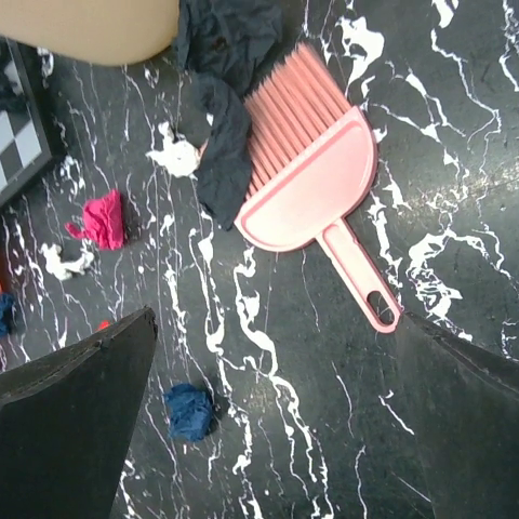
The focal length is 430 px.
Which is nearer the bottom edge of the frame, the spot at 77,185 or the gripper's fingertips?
The gripper's fingertips
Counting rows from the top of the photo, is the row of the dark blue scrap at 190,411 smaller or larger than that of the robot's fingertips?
Larger
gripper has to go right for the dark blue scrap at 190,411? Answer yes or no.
No
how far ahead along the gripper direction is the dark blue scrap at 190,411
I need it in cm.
Roughly 5.0 centimetres
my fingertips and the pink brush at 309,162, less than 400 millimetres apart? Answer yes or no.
Yes
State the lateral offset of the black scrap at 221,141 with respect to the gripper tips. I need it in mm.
Left by 37 millimetres
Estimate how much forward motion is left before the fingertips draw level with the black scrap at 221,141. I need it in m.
Roughly 0.169 metres
